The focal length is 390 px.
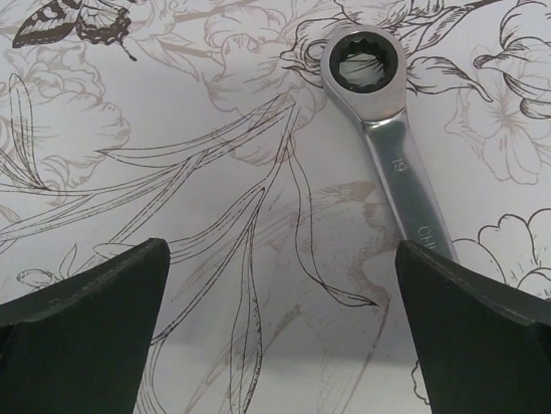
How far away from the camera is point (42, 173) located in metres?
0.185

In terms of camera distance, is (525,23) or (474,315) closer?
(474,315)

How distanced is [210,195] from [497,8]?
155mm

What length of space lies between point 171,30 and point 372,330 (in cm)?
16.5

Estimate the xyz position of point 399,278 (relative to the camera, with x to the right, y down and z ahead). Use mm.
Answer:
(47, 27, 147)

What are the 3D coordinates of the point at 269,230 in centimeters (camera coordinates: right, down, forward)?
(-0.2, 1.0, 16.8)

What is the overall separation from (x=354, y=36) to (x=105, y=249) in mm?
145

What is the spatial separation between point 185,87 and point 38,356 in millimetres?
138

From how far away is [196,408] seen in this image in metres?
0.159

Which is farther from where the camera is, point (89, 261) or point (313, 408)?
point (89, 261)

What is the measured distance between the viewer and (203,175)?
0.176 m

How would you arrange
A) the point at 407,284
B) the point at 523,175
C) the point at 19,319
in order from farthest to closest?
the point at 523,175, the point at 407,284, the point at 19,319

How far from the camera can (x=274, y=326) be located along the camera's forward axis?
0.529ft

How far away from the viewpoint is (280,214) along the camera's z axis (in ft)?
0.553

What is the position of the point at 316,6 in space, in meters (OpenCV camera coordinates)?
(0.020, -0.095, 0.183)

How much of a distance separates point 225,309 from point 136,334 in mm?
48

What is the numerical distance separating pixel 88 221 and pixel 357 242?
11.9 centimetres

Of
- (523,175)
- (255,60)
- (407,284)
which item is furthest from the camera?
(255,60)

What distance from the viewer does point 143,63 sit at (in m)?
0.189

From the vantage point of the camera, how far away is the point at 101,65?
0.627 ft

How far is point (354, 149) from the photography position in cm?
16.9

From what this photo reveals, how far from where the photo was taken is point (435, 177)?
0.164 m
